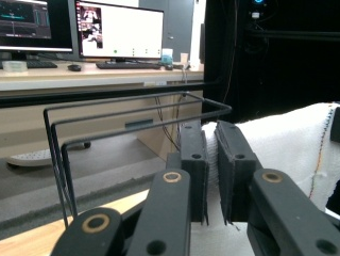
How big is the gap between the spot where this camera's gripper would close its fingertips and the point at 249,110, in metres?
1.536

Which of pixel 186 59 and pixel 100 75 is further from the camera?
pixel 186 59

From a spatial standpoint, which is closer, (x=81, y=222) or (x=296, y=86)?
(x=81, y=222)

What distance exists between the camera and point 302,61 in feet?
3.959

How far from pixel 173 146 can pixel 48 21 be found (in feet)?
3.764

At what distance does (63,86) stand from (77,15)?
1.810 ft

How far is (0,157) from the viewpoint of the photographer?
121.6 centimetres

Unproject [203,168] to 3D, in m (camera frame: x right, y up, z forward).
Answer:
(0.012, -0.014, 0.078)

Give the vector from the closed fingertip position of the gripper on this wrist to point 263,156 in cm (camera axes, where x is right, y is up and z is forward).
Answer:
(3.0, -0.8, 0.2)

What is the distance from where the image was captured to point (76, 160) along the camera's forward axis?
182.1 cm

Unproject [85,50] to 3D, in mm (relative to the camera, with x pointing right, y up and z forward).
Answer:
(-558, 513, 1560)

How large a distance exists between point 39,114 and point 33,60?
1.476ft

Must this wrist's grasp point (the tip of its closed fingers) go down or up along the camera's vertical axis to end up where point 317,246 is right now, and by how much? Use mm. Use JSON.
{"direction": "down", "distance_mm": 17}

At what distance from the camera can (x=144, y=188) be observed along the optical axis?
1552 mm

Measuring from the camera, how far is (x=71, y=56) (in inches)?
62.52

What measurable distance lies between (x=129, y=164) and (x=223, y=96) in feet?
2.929

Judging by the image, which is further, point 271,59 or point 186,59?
point 186,59

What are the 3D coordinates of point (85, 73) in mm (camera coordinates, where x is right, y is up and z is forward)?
(-473, 308, 1322)

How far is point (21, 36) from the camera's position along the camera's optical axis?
138.2 cm

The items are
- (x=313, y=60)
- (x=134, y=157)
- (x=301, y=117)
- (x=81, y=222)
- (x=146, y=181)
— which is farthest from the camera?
(x=134, y=157)

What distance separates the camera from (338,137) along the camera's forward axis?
0.139m

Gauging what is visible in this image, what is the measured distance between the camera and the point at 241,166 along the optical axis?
7.4 cm

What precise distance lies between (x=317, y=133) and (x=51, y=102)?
988 millimetres

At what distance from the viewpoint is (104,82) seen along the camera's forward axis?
1.336 metres

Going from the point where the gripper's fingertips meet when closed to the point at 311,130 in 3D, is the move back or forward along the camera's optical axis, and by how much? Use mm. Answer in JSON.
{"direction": "forward", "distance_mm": 19}

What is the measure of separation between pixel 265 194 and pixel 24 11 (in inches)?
66.43

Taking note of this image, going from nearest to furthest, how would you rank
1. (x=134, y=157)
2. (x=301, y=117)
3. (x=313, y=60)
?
(x=301, y=117) → (x=313, y=60) → (x=134, y=157)
